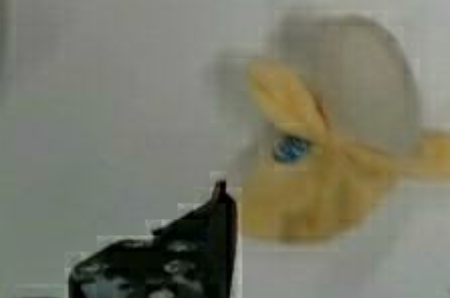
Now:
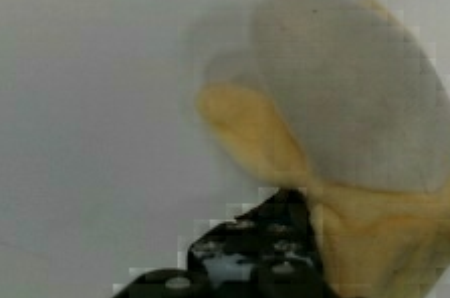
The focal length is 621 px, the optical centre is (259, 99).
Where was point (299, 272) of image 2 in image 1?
on the gripper
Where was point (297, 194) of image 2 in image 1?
moved
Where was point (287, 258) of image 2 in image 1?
on the gripper
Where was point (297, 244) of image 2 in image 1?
on the gripper
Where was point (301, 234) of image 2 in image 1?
on the gripper
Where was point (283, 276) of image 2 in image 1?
on the gripper
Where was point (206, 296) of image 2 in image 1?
on the gripper
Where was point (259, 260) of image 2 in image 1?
on the gripper
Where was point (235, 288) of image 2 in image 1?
on the gripper
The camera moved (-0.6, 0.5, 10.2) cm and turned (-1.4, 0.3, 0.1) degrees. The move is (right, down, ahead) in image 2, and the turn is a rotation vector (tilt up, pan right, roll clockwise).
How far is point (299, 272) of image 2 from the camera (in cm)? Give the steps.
Same point in image 1: it moves with the camera, so can't triangulate
Depth ≈ 10.9 cm
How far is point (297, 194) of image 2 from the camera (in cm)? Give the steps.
Same point in image 1: it moved, so can't triangulate
Depth ≈ 17.2 cm
